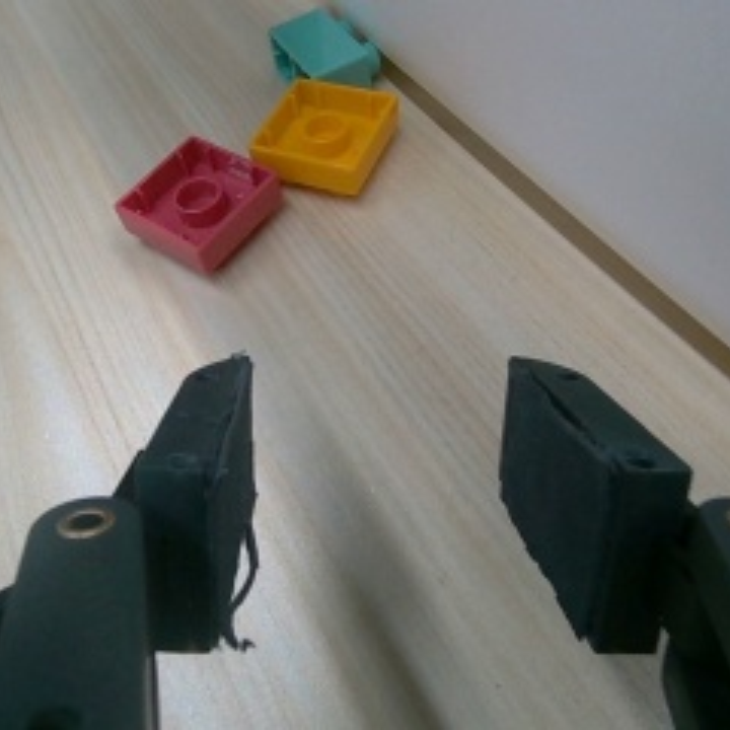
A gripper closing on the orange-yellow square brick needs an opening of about 0.034 m.
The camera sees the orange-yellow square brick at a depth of 0.181 m.
